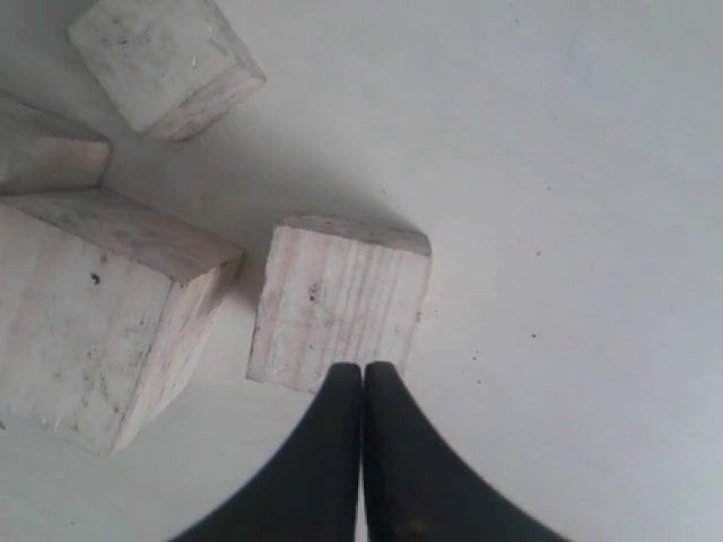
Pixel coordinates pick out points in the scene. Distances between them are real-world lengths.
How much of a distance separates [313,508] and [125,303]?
115 mm

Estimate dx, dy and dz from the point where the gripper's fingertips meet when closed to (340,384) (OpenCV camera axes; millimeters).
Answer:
(-3, -7, -16)

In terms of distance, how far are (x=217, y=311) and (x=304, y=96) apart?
9.0cm

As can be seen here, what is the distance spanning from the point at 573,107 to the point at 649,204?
1.76 inches

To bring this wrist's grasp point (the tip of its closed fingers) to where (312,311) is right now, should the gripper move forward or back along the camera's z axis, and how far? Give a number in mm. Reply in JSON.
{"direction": "forward", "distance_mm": 51}

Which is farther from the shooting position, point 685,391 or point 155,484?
point 155,484

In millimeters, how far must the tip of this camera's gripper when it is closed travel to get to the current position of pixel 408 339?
52

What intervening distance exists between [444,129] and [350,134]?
0.114 feet

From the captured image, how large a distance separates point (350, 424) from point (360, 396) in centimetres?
1.1

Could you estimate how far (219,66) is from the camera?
0.17 meters

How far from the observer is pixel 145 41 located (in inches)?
6.69

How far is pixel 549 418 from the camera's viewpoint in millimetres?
217

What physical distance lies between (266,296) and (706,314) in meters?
0.16

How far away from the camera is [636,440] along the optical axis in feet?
0.71

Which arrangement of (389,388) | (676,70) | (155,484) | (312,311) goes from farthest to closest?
(155,484)
(676,70)
(312,311)
(389,388)

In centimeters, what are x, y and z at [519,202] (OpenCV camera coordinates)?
(5.9, -1.7, 20.6)

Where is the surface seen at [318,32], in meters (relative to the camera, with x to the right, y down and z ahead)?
(-0.015, -0.079, 0.203)

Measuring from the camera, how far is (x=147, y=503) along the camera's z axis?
23.8cm

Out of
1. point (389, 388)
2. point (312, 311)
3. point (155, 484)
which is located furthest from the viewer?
point (155, 484)

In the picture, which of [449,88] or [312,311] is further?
[449,88]

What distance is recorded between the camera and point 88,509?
24.1 cm

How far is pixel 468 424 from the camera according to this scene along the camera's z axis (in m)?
0.22

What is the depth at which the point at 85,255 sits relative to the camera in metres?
0.16

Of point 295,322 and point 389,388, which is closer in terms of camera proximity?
point 389,388

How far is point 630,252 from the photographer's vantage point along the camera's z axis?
206 mm

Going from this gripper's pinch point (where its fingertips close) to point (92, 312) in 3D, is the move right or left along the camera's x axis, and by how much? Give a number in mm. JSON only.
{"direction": "left", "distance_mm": 77}

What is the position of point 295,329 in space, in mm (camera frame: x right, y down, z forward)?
(-20, 25, 173)
